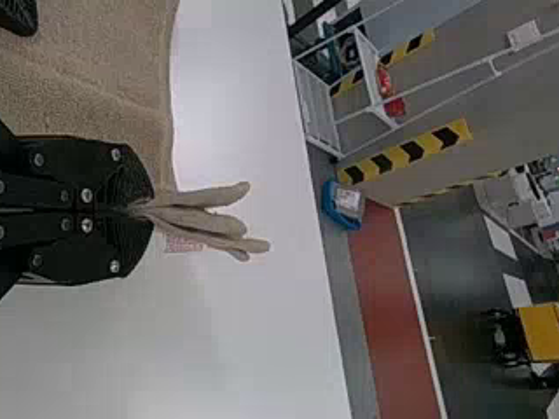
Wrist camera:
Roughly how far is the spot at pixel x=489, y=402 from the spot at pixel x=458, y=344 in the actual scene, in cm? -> I'd say 75.0cm.
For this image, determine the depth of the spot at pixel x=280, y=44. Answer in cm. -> Looks like 60.5cm.
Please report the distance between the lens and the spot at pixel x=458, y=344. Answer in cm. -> It's about 331.5cm away.
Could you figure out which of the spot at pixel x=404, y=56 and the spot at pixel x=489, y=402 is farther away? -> The spot at pixel x=489, y=402 is farther.
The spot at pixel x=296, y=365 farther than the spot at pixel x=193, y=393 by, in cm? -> That's about 10.1cm.
